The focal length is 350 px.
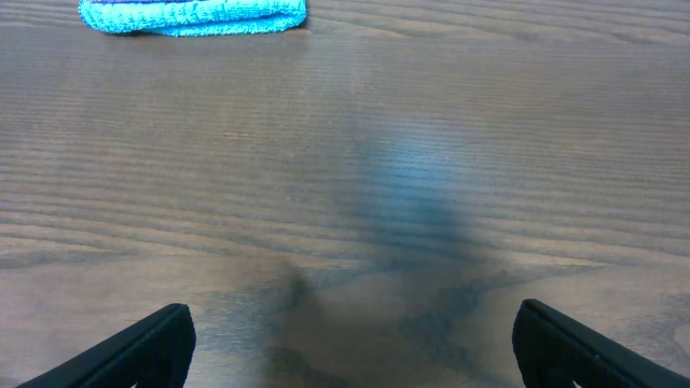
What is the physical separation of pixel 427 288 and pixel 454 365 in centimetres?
3.7

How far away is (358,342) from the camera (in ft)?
0.542

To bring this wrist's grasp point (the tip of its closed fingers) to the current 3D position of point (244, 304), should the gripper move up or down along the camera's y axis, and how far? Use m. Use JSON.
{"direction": "down", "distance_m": 0.021}

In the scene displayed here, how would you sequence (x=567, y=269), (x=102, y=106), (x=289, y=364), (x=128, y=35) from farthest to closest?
(x=128, y=35) > (x=102, y=106) > (x=567, y=269) > (x=289, y=364)

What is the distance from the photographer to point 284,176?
20.8 cm

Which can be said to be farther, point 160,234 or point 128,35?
point 128,35

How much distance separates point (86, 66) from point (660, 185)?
0.390 metres

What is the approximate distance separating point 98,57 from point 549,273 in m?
0.331

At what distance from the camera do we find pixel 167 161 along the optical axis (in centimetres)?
21.3

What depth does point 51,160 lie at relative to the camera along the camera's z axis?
8.37 inches

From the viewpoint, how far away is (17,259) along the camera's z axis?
0.182 metres

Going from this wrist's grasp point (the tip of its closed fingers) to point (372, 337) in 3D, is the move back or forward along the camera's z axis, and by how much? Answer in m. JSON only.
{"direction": "forward", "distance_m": 0.071}

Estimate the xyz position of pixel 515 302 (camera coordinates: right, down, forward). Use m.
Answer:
(0.084, 0.054, 0.175)

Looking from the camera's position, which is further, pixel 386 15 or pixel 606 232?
pixel 386 15

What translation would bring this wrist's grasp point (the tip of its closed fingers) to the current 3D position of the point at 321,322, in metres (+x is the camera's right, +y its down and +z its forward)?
(-0.012, 0.028, 0.074)

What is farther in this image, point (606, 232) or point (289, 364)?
point (606, 232)

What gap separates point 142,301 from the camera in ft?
0.568

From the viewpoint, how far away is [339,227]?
0.193 meters

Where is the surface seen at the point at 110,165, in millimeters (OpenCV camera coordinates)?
(-144, -18, 211)

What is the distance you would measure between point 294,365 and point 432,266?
0.083m

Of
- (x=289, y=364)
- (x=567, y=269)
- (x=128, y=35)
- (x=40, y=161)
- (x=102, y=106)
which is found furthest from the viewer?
(x=128, y=35)

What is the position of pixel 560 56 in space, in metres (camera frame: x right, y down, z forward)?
(0.159, -0.104, 0.261)

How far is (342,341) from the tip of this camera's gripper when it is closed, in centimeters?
7.9

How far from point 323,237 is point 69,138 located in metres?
0.177

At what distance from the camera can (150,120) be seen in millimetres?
228

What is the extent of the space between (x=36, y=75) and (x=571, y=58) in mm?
390

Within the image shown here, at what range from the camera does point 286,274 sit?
0.180 meters
